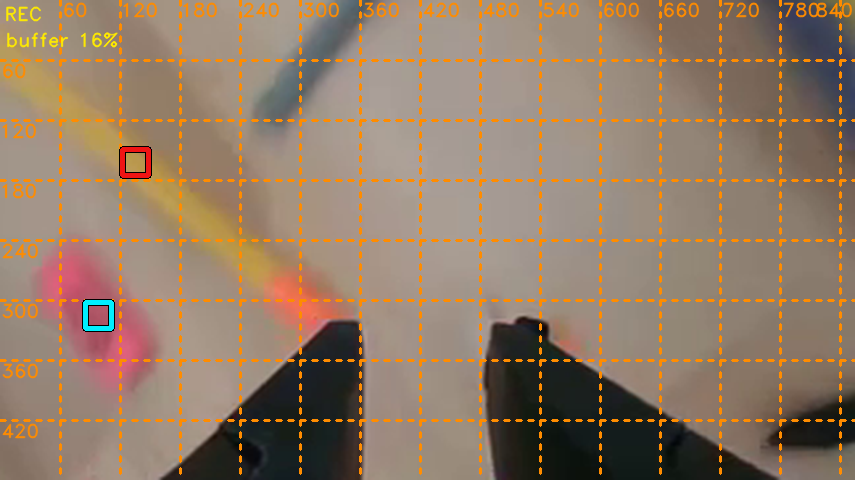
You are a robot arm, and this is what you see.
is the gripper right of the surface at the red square Yes
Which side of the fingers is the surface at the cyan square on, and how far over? 0.092 m left
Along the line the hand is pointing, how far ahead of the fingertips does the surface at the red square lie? 0.165 m
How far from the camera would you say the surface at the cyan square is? 0.275 m
